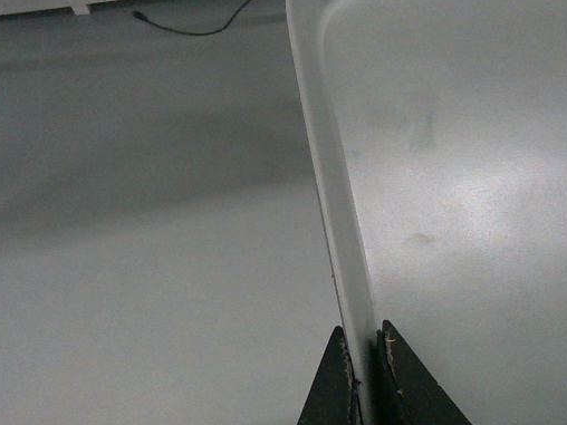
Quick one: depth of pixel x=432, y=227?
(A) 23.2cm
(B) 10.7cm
(B)

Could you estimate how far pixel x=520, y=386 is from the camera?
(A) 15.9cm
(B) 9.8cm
(B)

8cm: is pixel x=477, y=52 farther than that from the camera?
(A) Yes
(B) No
(A)

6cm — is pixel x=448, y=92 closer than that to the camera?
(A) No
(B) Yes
(A)

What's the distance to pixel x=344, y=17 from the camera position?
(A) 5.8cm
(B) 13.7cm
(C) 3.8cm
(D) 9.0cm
(B)

